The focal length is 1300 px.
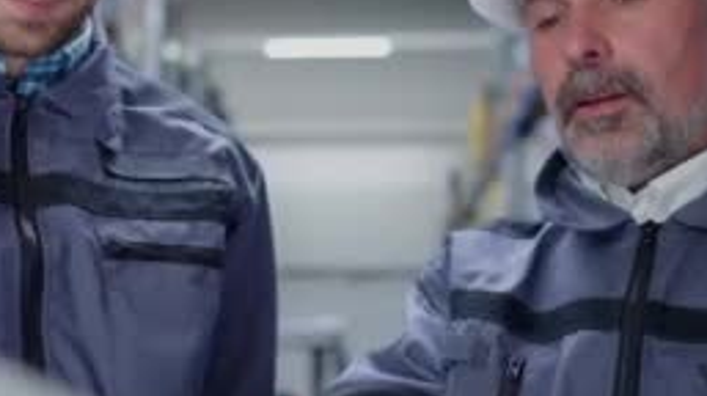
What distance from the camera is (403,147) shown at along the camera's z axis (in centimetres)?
1075

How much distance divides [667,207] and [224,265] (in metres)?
0.54

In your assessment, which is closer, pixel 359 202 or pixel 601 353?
pixel 601 353

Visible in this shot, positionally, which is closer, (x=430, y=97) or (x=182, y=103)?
(x=182, y=103)

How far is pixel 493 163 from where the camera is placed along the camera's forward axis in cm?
772

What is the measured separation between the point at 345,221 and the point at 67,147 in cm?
913

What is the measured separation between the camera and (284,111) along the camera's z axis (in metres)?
10.6

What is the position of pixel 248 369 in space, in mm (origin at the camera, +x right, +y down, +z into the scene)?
(-124, 204, 1541)

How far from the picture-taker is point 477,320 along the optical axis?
148 centimetres

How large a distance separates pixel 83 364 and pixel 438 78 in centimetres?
939

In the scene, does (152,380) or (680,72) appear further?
(680,72)

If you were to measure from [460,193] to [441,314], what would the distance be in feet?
27.9

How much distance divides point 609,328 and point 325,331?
5289 millimetres

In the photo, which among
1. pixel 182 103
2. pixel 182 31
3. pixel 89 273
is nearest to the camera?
pixel 89 273

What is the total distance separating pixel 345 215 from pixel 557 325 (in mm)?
9092

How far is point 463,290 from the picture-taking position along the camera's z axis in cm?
152

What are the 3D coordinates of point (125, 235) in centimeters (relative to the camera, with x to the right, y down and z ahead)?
(-25, 4, 140)

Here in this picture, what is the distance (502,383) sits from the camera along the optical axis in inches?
56.2

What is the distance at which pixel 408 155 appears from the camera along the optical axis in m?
10.7

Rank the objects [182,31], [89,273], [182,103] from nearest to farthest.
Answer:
[89,273]
[182,103]
[182,31]

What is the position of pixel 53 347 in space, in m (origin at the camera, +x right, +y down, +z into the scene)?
(-0.31, 0.15, 1.32)

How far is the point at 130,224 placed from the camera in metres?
1.41

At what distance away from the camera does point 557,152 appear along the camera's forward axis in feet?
5.54
